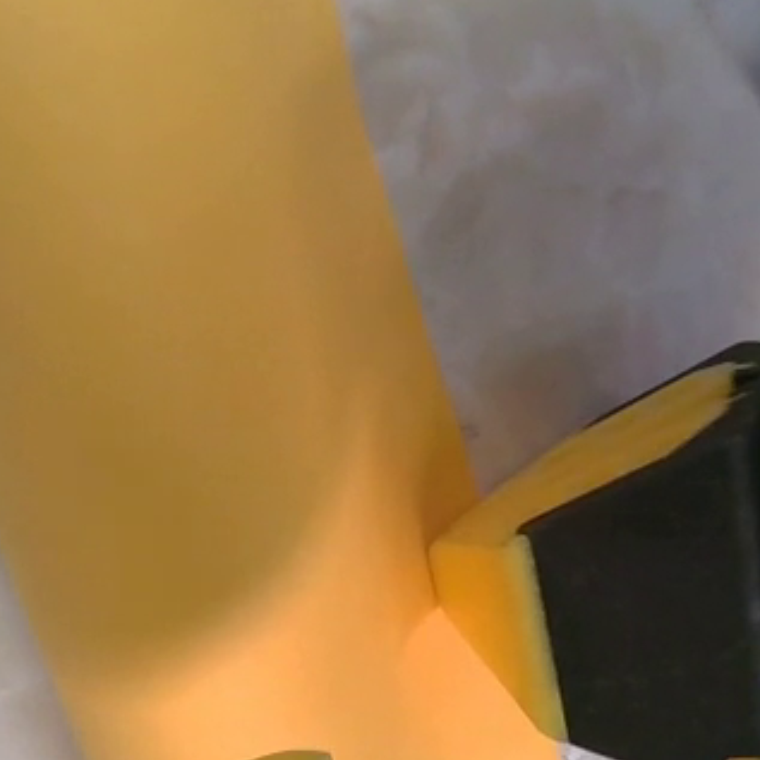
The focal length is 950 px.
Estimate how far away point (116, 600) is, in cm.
13.1
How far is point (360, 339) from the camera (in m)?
0.159
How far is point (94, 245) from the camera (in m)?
0.123
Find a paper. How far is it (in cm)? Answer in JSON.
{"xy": [97, 118], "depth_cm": 12.2}
